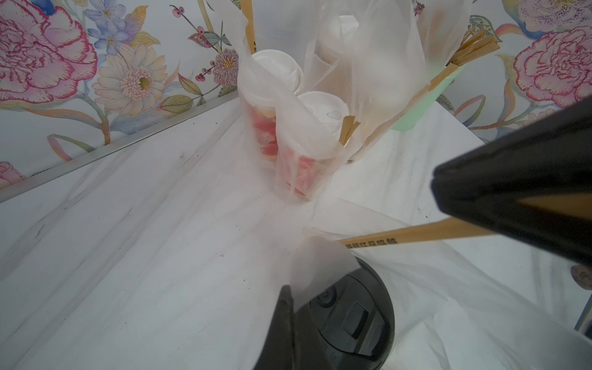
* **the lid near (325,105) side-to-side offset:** Right 1.5 inches
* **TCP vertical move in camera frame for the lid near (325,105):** Up
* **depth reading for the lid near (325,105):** 9.7 inches
